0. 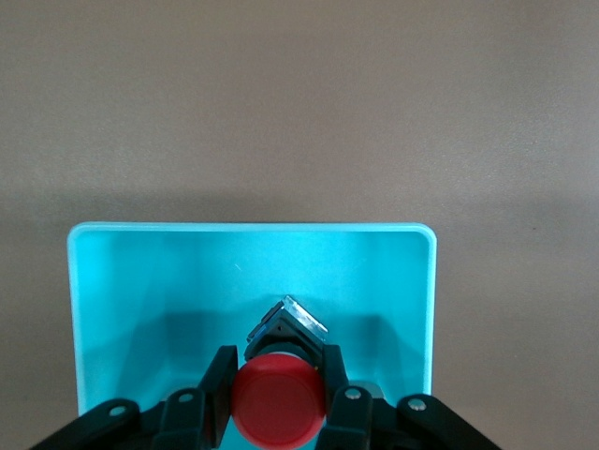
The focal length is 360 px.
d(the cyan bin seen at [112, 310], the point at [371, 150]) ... 0.155 m
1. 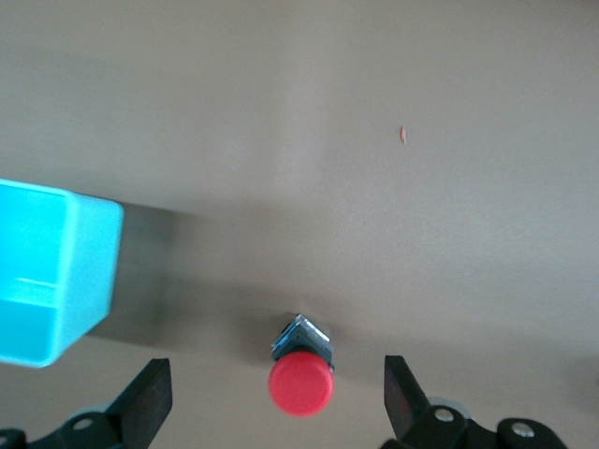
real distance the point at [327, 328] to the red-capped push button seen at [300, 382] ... 0.082 m
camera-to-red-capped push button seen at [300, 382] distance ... 0.207 m
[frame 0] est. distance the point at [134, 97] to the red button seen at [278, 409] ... 0.180 m
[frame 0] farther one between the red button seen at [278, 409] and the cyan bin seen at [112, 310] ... the cyan bin
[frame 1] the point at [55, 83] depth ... 0.276 m
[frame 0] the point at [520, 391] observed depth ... 0.216 m
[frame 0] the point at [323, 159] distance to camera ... 0.205 m
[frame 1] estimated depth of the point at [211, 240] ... 0.283 m
